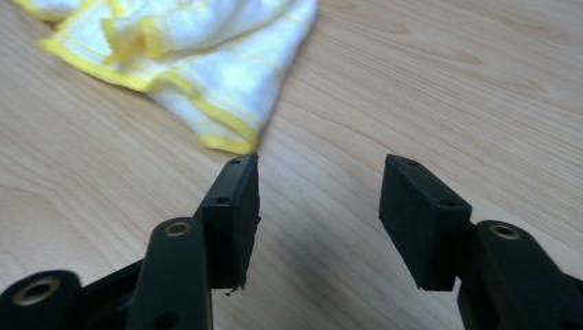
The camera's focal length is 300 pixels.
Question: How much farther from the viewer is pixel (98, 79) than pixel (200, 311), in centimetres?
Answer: 12.2 cm

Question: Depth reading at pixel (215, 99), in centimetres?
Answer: 14.1 cm

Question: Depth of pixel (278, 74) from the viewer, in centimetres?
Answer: 16.4 cm

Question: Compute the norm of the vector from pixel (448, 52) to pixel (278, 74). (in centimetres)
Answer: 11.4 cm

